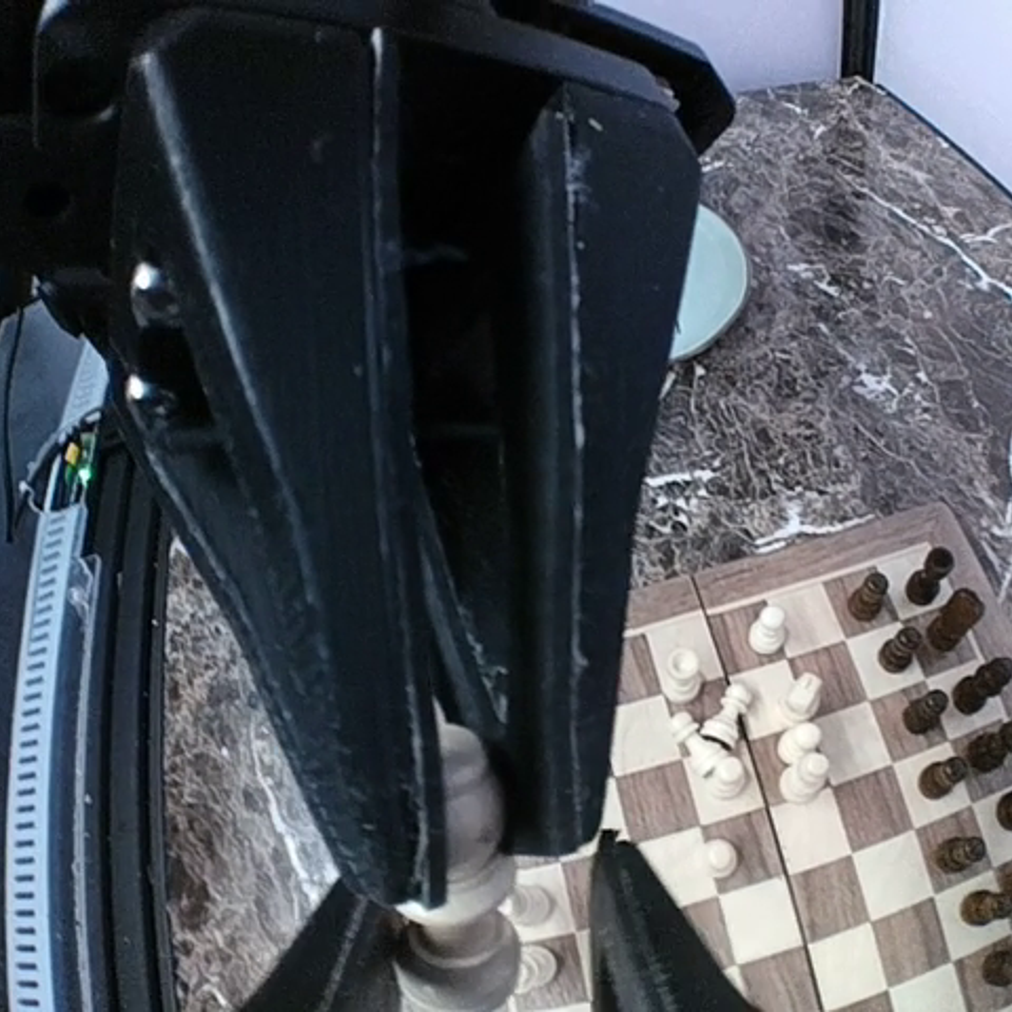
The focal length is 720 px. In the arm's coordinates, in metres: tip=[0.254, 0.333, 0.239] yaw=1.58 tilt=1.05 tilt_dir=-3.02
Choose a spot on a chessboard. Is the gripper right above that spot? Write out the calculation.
Chessboard: pixel (835, 916)
Spot straight below the gripper: (497, 874)
Gap right in the picture ≈ 0.100 m
Gap up in the picture ≈ -0.013 m
Picture right, in the arm's axes = (cos(yaw), sin(yaw)) = (cos(1.58), sin(1.58)) = (-0.009, 1.000)
Picture up, in the arm's axes = (-sin(yaw), cos(yaw)) = (-1.000, -0.009)
Move = gap right × picture right + gap up × picture up = 0.100 × (-0.009, 1.000) + (-0.013) × (-1.000, -0.009) = (0.012, 0.100) m
Goal = tip + move = (0.254, 0.333) + (0.012, 0.100) = (0.266, 0.433) m
Distance to move = √(0.012² + 0.100²) = 0.101 m
Lined up (within 0.02 m)? 0.101 ≥ 0.02, so no
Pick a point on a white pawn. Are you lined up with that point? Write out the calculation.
White pawn: pixel (770, 631)
Spot straight below the gripper: (497, 874)
Gap right in the picture ≈ 0.083 m
Gap up in the picture ≈ 0.108 m
Picture right, in the arm's axes = (cos(yaw), sin(yaw)) = (cos(1.58), sin(1.58)) = (-0.009, 1.000)
Picture up, in the arm's axes = (-sin(yaw), cos(yaw)) = (-1.000, -0.009)
Move = gap right × picture right + gap up × picture up = 0.083 × (-0.009, 1.000) + 0.108 × (-1.000, -0.009) = (-0.109, 0.082) m
Goal = tip + move = (0.254, 0.333) + (-0.109, 0.082) = (0.145, 0.415) m
Distance to move = √((-0.109)² + 0.082²) = 0.136 m
Lined up (within 0.02 m)? 0.136 ≥ 0.02, so no
